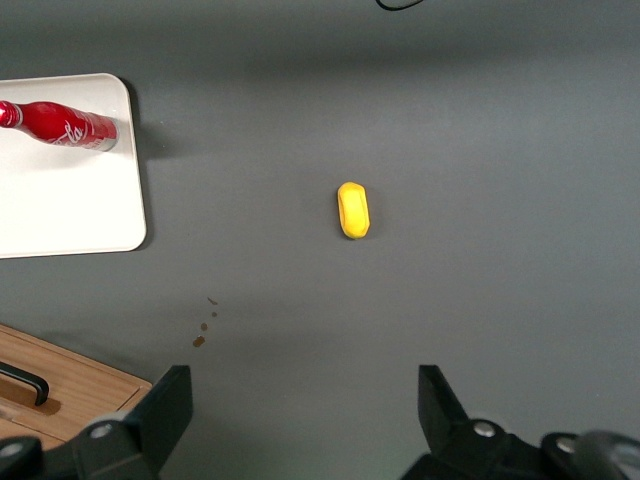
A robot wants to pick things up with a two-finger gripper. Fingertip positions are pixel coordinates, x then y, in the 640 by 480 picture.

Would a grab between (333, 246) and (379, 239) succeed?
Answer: No

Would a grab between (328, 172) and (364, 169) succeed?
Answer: No

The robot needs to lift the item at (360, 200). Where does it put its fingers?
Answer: [[333, 212], [373, 208]]

